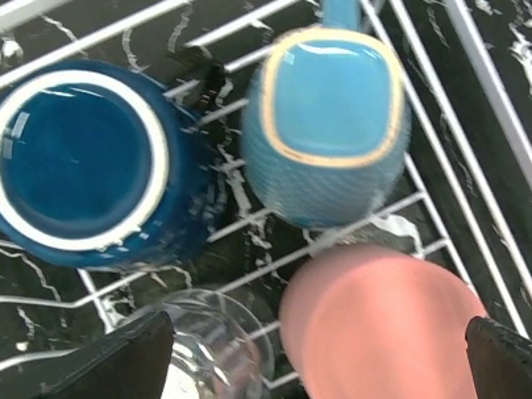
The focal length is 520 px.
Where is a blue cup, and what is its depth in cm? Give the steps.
Pixel: (98, 173)
Edges: (100, 62), (100, 266)
Apparent size = 266 - 62 = 204 px
Real size: about 8.0 cm
Depth = focal length * real size / apparent size = 520 * 8.0 / 204 = 20.4 cm
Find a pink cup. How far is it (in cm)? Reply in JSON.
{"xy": [373, 318], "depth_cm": 15.7}
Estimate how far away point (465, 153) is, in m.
0.31
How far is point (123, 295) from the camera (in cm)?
30.4
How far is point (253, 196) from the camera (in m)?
0.30
